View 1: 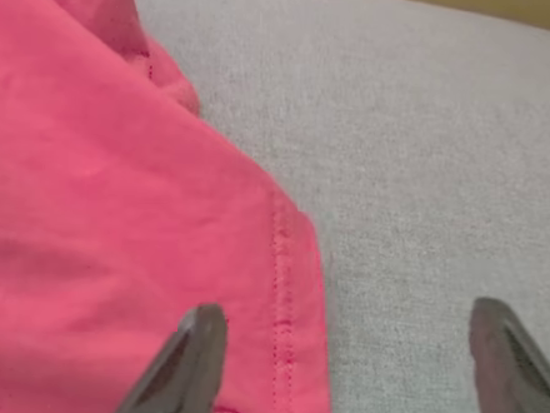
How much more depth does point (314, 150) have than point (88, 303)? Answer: 9.9 centimetres.
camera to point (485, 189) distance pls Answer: The camera is 26.9 centimetres from point (485, 189).
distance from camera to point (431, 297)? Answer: About 21.8 centimetres.
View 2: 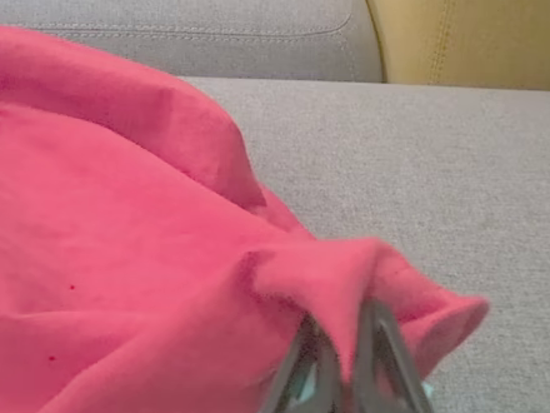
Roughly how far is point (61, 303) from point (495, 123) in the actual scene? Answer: Best guess: 28.2 centimetres.
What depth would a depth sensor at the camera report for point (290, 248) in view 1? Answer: Its depth is about 19.8 centimetres.
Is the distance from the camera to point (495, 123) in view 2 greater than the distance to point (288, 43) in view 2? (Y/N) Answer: N.
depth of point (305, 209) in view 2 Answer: 28.7 centimetres, roughly.
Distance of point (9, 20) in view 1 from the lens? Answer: Point (9, 20) in view 1 sits about 22.8 centimetres away.
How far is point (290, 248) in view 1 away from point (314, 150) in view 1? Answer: Around 7.7 centimetres.
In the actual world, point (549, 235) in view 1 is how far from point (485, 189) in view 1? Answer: Around 3.4 centimetres.
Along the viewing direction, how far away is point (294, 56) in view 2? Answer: 57.9 centimetres or so.
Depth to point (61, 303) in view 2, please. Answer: The depth is 18.6 centimetres.
